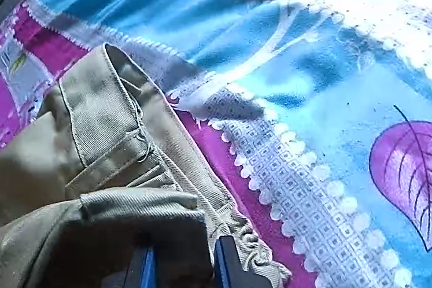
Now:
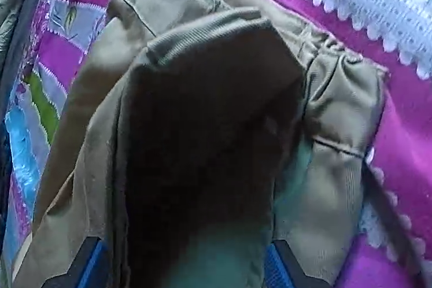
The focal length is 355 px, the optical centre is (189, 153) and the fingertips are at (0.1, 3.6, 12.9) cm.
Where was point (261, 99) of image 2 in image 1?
[167, 276]
